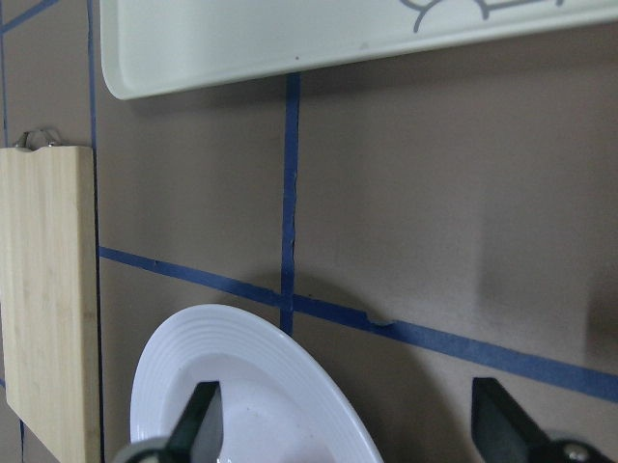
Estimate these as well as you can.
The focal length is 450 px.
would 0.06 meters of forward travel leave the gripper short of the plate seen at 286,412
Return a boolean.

True

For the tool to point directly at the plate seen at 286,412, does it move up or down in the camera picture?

Down

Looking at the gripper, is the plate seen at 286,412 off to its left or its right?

Left

